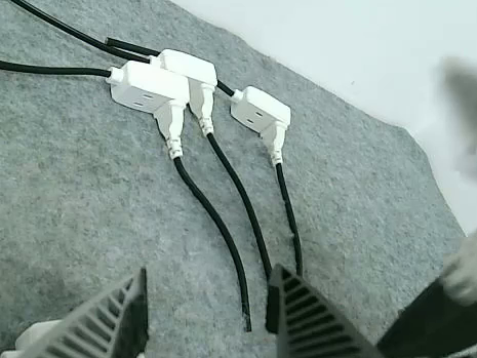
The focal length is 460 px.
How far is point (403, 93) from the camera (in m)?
0.671
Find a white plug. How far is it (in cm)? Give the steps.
Pixel: (256, 111)
Edges: (254, 130), (284, 104)
Size in the image = √((284 − 254)² + (130 − 104)²) = 40 px
Real size ≈ 3.6 cm
Distance = focal length × real size / size in the image = 460 × 3.6 / 40 = 41.4 cm
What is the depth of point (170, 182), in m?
0.310
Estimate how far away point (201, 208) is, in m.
0.315
